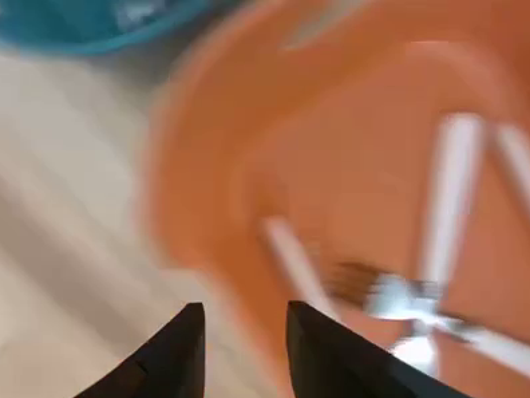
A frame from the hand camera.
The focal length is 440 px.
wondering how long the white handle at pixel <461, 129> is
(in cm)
about 8.6 cm
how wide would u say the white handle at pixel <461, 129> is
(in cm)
about 1.9 cm
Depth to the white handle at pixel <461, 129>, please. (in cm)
about 21.6 cm
